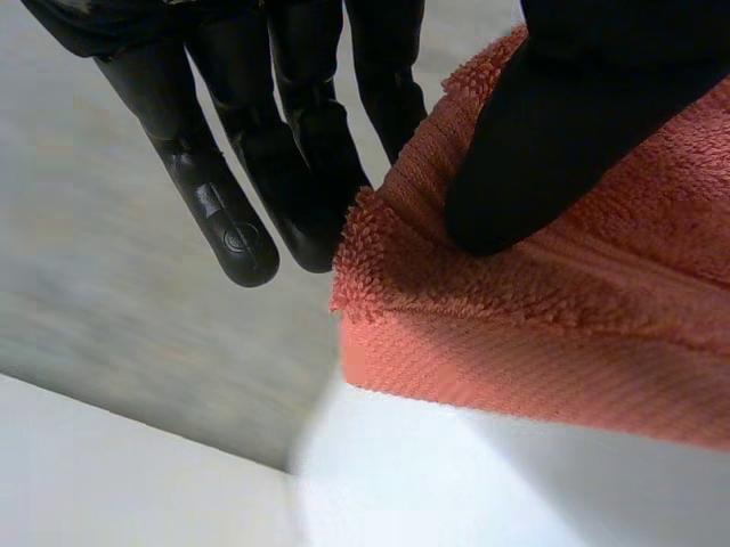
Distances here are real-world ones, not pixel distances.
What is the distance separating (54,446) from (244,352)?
8.95 inches

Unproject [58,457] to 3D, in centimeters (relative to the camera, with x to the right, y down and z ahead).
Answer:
(-30.9, 18.2, 44.6)

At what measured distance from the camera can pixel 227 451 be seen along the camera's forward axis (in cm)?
62.3

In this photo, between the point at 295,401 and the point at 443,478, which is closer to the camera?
the point at 443,478

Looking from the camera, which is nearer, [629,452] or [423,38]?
[629,452]

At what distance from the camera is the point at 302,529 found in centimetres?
51.0

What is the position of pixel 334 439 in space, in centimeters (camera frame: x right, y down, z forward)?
(-3.8, 19.8, 54.6)

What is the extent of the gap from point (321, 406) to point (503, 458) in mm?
377

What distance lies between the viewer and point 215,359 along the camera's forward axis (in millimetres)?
595

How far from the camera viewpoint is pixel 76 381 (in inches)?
21.75

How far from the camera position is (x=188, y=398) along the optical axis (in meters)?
0.596

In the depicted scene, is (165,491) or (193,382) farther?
(193,382)

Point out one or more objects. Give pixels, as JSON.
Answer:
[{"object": "towel", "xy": [548, 318]}]

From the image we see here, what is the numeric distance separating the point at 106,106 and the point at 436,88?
407mm

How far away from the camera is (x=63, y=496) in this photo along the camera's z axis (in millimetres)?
407

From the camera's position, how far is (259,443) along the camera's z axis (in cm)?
63.5

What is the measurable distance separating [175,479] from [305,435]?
18.8 cm

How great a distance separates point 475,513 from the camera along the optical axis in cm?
30.0
